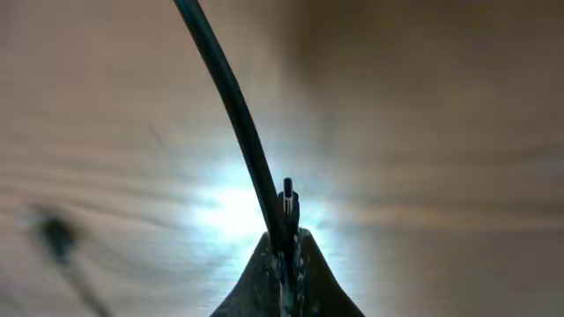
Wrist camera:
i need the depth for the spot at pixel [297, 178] About 0.170 m from the camera.
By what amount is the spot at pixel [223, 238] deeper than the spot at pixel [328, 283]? The spot at pixel [223, 238] is farther by 0.124 m.
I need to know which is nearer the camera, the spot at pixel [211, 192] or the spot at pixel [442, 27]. the spot at pixel [442, 27]
